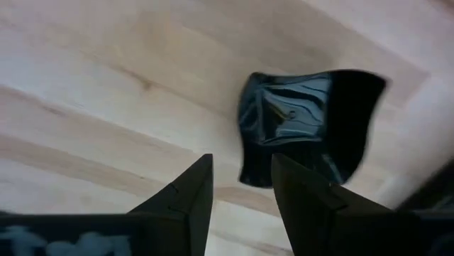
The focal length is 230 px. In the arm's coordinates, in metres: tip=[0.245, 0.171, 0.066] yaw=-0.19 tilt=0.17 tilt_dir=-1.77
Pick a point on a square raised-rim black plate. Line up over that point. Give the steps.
Square raised-rim black plate: at (305, 121)
Spot straight below the gripper: (240, 102)
Error right in the image ≈ 0.047 m
Error up in the image ≈ -0.010 m
Image right, in the arm's axes = (cos(yaw), sin(yaw)) = (cos(-0.19), sin(-0.19)) = (0.982, -0.189)
Image up, in the arm's axes = (-sin(yaw), cos(yaw)) = (0.189, 0.982)
Move = error right * image right + error up * image up = 0.047 * (0.982, -0.189) + (-0.010) * (0.189, 0.982) = (0.044, -0.019) m
New position = tip + move = (0.245, 0.171) + (0.044, -0.019) = (0.289, 0.152) m
Distance to move = sqrt(0.044^2 + (-0.019)^2) = 0.048 m
Already lined up (within 0.02 m)? 0.048 >= 0.02, so no
